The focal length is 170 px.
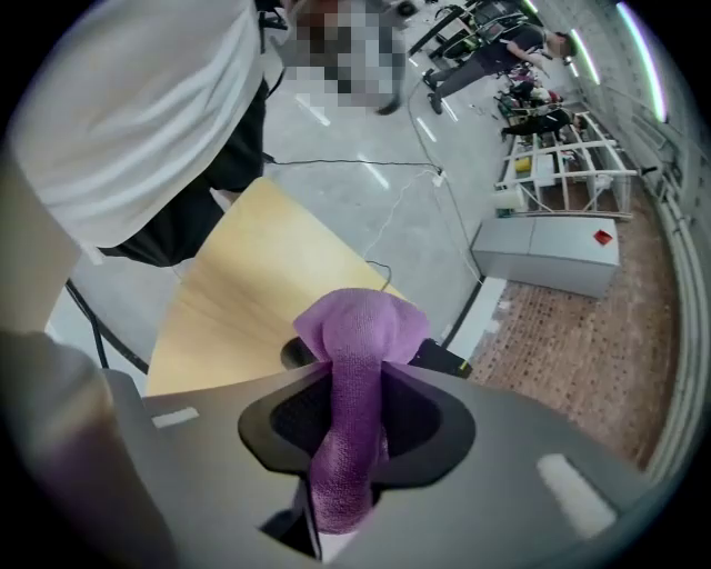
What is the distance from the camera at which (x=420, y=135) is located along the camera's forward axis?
1.223 m

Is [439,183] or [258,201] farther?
[439,183]

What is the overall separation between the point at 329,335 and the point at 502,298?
227.7 centimetres

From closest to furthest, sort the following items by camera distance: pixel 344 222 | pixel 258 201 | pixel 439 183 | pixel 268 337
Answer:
pixel 258 201 → pixel 268 337 → pixel 344 222 → pixel 439 183

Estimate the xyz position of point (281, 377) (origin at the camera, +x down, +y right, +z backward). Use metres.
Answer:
(0.048, -0.038, -0.073)

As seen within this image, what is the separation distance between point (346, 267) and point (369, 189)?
0.982 meters

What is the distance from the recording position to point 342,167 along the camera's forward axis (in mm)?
1017

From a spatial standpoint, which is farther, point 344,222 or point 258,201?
point 344,222

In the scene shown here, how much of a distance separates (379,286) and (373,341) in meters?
0.333

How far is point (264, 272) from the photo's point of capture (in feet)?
1.000

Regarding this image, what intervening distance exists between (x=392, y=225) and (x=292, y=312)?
3.657ft

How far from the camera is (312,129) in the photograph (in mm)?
883

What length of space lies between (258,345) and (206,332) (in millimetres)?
114

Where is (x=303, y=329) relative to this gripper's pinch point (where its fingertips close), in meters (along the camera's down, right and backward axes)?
(-0.017, -0.033, -0.012)

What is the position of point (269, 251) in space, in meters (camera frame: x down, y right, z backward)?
(-0.056, -0.170, -0.301)

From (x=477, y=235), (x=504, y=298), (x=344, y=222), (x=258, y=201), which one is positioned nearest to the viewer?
(x=258, y=201)

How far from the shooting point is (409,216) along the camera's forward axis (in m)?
1.302

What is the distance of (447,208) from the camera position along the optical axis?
4.849 ft

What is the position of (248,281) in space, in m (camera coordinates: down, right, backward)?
(0.003, -0.212, -0.293)

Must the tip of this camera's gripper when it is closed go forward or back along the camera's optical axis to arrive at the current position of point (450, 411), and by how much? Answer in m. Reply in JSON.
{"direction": "back", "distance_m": 0.052}

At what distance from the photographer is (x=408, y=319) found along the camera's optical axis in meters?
0.114

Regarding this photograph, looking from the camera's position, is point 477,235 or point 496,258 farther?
point 477,235

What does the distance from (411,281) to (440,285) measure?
0.411 m

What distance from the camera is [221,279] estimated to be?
10.59 inches

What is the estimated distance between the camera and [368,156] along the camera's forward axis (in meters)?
1.073

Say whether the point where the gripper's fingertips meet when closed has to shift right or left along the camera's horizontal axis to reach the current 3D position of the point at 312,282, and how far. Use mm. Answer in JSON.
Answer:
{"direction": "left", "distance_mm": 88}

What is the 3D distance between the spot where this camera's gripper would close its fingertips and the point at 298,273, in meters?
0.263
